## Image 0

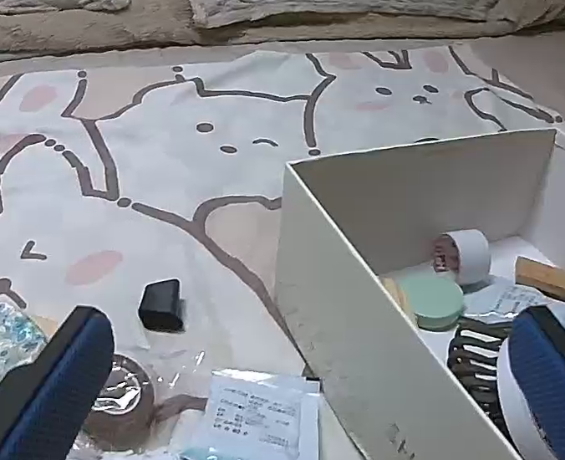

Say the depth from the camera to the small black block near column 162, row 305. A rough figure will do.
I'd estimate 325 millimeters.
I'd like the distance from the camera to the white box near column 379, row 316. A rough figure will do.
Roughly 226 millimeters from the viewpoint.
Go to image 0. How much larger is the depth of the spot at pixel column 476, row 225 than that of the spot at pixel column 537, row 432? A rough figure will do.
About 204 millimeters.
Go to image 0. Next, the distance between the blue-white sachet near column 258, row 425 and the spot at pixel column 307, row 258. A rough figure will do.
98 millimeters
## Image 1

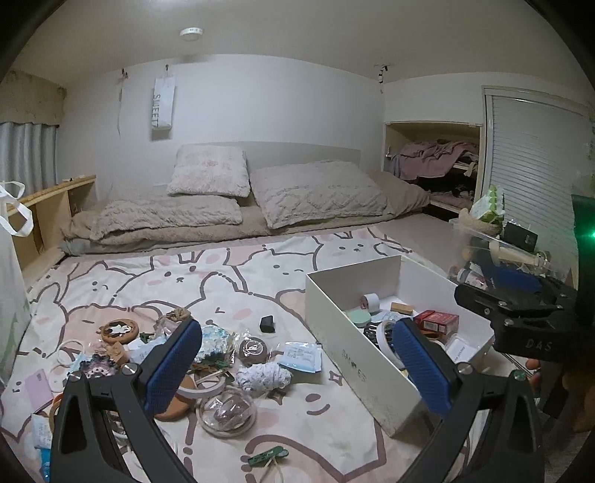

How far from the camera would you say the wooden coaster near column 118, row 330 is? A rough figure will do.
366 millimeters.
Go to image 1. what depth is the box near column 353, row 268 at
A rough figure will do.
Depth: 467 millimeters.
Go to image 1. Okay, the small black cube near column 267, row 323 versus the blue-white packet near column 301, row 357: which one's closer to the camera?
Closer: the blue-white packet
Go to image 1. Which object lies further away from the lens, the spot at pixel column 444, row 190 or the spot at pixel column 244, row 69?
The spot at pixel column 444, row 190, it's more distant.
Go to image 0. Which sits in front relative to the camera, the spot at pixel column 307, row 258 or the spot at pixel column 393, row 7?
The spot at pixel column 307, row 258, I think.
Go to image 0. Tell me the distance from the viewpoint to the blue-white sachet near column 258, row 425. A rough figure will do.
I'd say 260 millimeters.
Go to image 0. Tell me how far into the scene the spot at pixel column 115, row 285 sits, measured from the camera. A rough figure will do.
That's 358 millimeters.
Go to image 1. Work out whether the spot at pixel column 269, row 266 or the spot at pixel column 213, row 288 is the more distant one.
It's the spot at pixel column 269, row 266.
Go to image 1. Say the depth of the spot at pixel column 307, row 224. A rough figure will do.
That's 993 millimeters.
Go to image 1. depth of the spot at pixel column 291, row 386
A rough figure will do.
It's 311 millimeters away.
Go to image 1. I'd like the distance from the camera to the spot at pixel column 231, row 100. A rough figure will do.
Roughly 1019 millimeters.
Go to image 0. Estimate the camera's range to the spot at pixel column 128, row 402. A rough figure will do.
The camera is 257 millimeters from the spot at pixel column 128, row 402.
